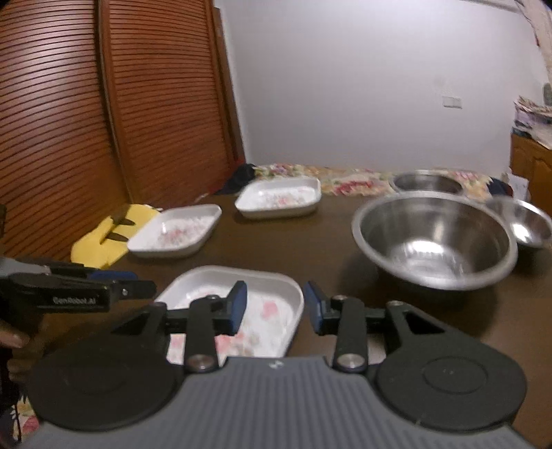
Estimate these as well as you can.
The range from the camera to the louvred wooden door seen at (103, 103) is 67.0 cm.
The estimated depth of point (444, 294) from the camera is 18.5 cm.
For the yellow plush toy seen at (107, 238) versus point (121, 387), closer to the camera is point (121, 387).
Between point (168, 106) and point (384, 227), the more distant from the lens is point (168, 106).
From the yellow plush toy seen at (107, 238) to the louvred wooden door seen at (103, 103) it is 48.5 cm.
The distance from the camera to point (338, 79) is 177.4 cm.
Looking through the camera, point (353, 284) is about 23.4 cm away.
Seen from the camera, point (200, 159) lies at a depth of 117.3 cm.
